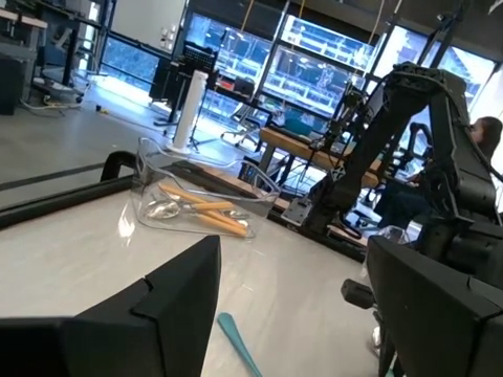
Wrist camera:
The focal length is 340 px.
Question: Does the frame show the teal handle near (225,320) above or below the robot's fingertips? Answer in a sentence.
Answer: The teal handle near (225,320) appears below the robot's fingertips in the frame.

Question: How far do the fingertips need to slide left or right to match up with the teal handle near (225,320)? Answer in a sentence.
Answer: To line the gripper up with the teal handle near (225,320), it needs to move 0.058 m left.

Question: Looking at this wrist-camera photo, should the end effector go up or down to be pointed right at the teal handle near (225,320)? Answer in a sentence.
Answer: To be aimed dead at the teal handle near (225,320), I should move in my camera view down.

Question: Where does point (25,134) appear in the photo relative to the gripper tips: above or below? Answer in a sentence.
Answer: Point (25,134) appears above the gripper tips in the photo.

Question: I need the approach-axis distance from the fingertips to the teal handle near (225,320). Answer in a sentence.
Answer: The teal handle near (225,320) lies ahead of the gripper tips, along the gripper axis, by 0.244 m.

